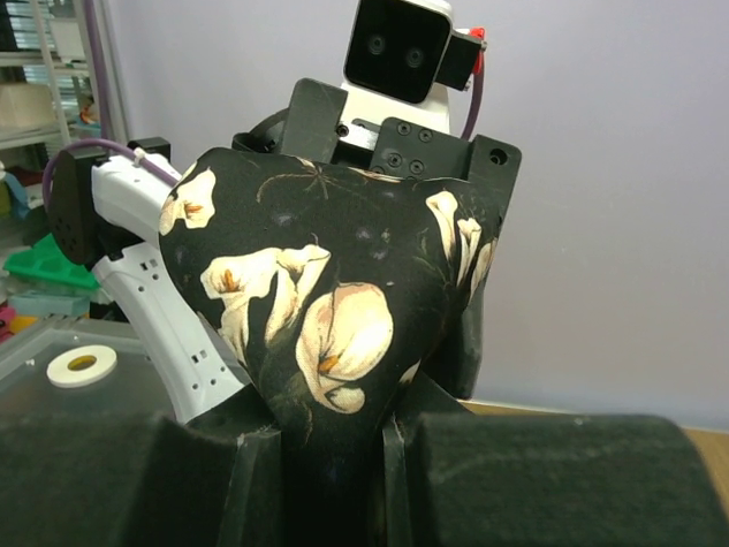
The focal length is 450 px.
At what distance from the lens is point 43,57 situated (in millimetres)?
2115

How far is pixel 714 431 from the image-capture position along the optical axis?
65.7cm

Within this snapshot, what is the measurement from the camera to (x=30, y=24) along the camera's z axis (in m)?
2.184

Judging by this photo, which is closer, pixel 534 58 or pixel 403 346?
pixel 403 346

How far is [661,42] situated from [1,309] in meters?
2.166

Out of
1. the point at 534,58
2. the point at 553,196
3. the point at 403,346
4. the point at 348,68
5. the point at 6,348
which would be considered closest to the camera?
the point at 403,346

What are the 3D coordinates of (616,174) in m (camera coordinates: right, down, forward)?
(0.327, -0.128, 0.578)

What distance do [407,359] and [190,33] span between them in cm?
66.1

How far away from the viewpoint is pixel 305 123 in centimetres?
17.4

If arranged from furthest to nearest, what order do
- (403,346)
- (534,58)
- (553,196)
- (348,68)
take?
(553,196), (534,58), (348,68), (403,346)

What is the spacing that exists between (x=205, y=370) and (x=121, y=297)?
0.107 metres

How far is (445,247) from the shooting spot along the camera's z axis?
8.8 cm

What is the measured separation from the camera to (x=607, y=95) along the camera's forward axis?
54.2 cm

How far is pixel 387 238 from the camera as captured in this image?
8.5cm

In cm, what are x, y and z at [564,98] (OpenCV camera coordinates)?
(24.7, -21.6, 55.1)

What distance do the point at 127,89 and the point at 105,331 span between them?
1.477 ft

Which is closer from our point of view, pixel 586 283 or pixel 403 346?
pixel 403 346

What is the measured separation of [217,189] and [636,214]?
2.108ft

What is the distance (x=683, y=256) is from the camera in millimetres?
608

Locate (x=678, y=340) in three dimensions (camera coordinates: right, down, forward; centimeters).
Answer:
(46.7, 9.9, 65.9)

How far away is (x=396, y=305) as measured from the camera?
7.7 centimetres

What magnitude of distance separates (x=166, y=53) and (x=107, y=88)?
0.098 metres

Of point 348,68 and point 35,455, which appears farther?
point 348,68
